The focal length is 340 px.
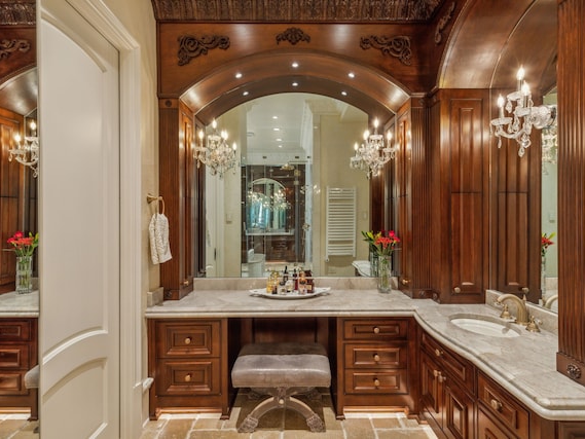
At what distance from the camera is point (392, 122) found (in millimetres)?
3206

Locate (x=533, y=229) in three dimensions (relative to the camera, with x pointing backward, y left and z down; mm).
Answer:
(-2213, -1560, 67)

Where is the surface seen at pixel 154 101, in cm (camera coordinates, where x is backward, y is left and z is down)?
(-272, 109, -93)

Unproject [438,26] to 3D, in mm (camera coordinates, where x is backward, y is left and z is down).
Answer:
(-2539, -1084, -1434)

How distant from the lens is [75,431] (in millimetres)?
1824

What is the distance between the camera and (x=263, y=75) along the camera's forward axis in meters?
3.05

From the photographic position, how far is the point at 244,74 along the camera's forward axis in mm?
2968

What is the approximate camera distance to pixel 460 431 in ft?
6.29

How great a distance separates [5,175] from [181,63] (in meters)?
1.99

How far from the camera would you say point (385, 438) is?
2.30 m

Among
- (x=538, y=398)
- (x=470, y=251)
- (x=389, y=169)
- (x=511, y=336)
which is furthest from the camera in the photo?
(x=389, y=169)

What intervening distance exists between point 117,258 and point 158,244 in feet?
1.08

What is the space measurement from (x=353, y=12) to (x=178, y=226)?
2.23 m

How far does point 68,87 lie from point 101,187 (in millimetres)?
580

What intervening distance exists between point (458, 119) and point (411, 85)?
1.59 ft

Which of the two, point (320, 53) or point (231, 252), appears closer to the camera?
point (320, 53)

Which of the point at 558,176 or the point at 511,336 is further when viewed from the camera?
the point at 511,336

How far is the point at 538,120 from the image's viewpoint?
1755 millimetres

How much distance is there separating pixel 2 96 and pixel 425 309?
8.43 ft

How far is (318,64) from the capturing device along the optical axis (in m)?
2.90

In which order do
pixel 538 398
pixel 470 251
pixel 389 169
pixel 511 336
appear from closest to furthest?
pixel 538 398 < pixel 511 336 < pixel 470 251 < pixel 389 169

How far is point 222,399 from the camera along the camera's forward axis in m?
2.55

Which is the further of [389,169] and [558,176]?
[389,169]
